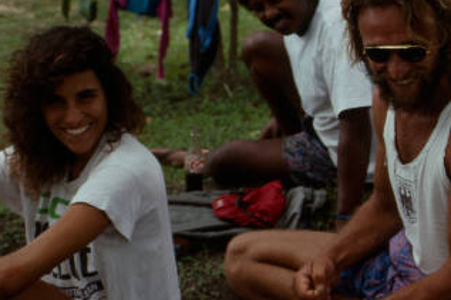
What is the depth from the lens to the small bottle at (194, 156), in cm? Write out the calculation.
Opposite edges: (193, 129), (193, 191)
Physical span across the view ≈ 35.9 cm
Span in pixels = 191 - 129 = 62 px
Focal length ≈ 700 px
Depth = focal length * physical span / span in pixels = 700 * 35.9 / 62 = 405.3 cm
